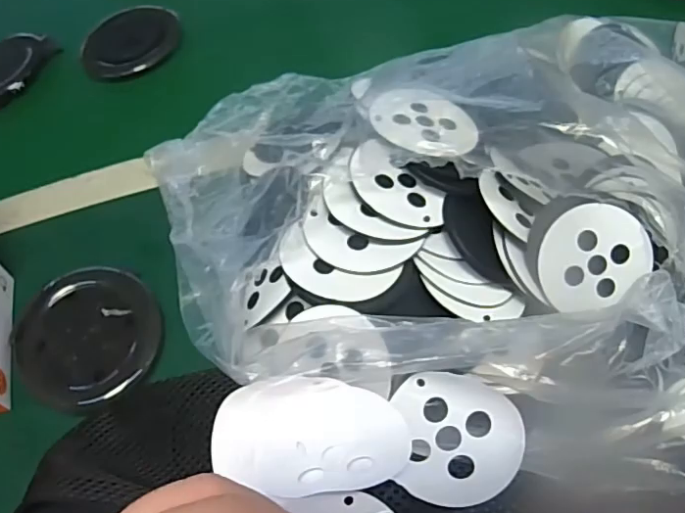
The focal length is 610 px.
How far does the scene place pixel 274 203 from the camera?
0.966ft

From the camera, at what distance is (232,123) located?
1.241 feet

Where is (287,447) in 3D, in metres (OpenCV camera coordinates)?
(-0.023, 0.079, 0.240)

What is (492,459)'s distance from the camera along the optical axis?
0.223m

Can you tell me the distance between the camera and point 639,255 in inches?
11.27

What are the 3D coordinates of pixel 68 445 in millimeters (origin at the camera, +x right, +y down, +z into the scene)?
(-146, 98, 286)

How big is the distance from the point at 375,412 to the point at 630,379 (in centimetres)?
10.4

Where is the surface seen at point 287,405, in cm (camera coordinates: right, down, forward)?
(-2.3, 6.2, 24.4)

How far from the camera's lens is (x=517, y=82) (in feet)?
1.157

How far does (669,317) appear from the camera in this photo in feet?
0.713

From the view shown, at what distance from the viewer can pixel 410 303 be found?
0.293m

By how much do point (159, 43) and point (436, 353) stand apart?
1.235 ft

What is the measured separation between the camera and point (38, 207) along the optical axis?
15.51 inches

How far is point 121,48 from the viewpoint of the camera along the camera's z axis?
1.565 ft
